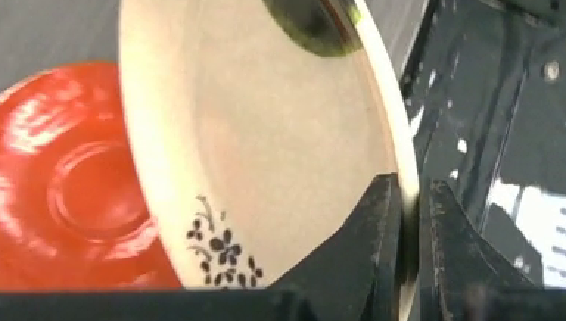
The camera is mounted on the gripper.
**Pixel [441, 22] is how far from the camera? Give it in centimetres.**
35 centimetres

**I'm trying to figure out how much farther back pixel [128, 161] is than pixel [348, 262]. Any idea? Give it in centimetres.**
21 centimetres

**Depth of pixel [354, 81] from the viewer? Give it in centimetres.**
15 centimetres

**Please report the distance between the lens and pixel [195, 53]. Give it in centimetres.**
21 centimetres

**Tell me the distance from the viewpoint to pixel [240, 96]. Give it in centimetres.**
20 centimetres

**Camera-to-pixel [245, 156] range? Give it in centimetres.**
20 centimetres

